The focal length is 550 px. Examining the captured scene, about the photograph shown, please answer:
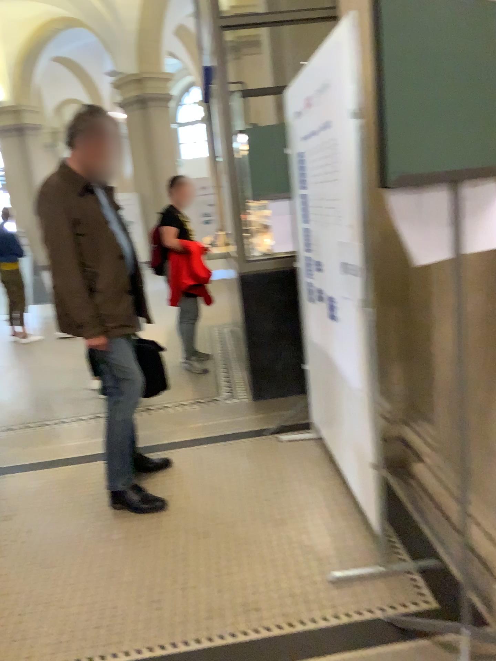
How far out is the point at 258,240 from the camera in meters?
3.69

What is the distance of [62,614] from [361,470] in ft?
4.25

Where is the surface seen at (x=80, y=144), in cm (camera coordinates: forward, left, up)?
(257, 79, 86)

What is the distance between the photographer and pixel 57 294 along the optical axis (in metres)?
2.56

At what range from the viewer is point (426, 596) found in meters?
1.92

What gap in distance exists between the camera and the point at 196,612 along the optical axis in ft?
6.51

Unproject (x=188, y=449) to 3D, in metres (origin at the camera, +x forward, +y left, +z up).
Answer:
(3.33, 0.37, -0.73)

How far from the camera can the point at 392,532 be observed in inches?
92.2

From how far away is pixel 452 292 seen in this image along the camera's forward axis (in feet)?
5.57

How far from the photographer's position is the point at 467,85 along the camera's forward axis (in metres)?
1.27

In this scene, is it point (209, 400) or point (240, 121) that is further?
point (209, 400)

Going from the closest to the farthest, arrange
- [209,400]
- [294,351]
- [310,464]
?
[310,464], [294,351], [209,400]

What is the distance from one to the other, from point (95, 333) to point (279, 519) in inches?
48.5

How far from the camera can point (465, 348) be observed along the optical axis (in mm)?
1816

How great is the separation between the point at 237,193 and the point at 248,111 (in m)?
0.55

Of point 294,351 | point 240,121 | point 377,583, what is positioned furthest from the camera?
point 294,351

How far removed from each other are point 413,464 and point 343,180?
1.33 m

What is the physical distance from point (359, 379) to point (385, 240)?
2.81 feet

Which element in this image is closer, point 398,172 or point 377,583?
point 398,172

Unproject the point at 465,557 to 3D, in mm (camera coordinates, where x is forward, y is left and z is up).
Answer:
(1956, -771, -818)

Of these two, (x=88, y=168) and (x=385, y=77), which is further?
(x=88, y=168)

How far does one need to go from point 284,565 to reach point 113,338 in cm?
132

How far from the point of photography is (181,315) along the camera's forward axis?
15.9ft
